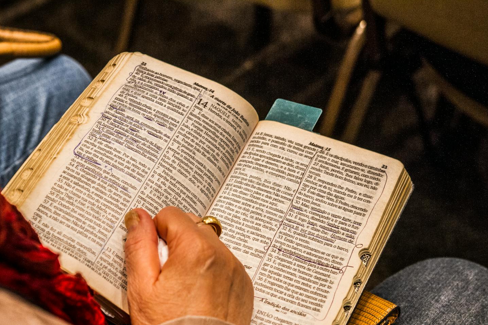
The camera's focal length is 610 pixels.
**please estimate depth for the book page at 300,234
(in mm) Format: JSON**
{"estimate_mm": 429}

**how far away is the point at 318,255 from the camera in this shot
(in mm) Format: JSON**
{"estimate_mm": 422}

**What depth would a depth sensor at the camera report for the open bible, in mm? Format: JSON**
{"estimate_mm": 455}

